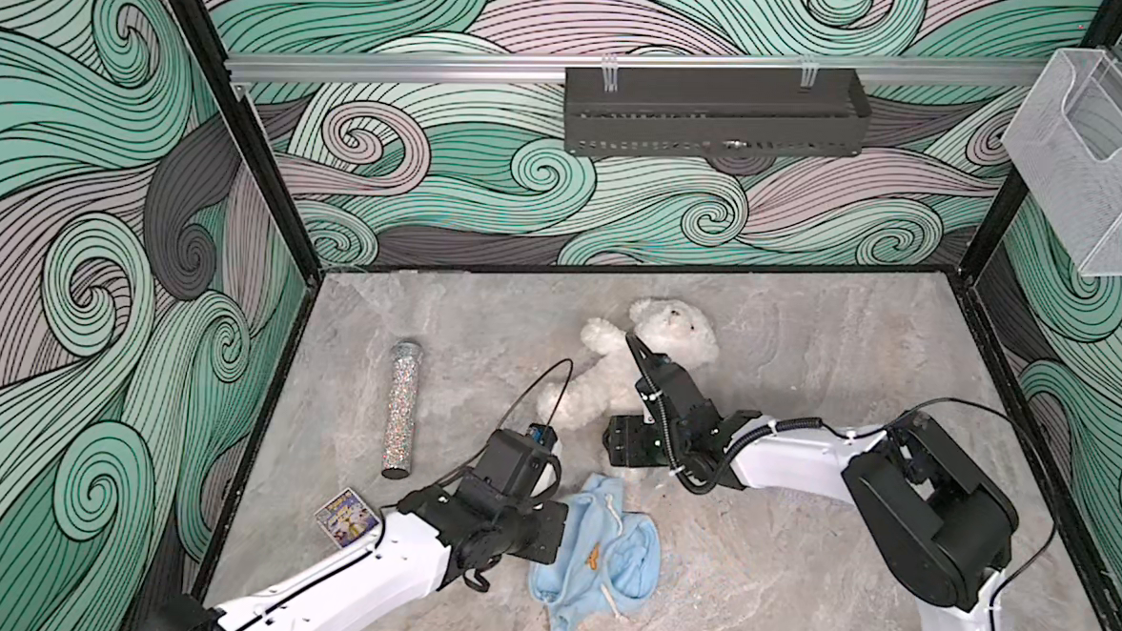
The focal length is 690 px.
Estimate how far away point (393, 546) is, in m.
0.56
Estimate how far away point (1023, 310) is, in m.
1.13
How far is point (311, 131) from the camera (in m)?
1.07
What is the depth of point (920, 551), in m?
0.52
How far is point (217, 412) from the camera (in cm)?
99.3
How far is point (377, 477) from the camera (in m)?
0.96
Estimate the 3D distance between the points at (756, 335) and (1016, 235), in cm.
46.2
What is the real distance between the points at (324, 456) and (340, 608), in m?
0.55
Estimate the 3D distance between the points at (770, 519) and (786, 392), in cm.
21.5
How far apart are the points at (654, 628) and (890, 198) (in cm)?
78.6
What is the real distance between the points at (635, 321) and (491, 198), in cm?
33.5
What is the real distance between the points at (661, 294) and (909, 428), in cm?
68.7
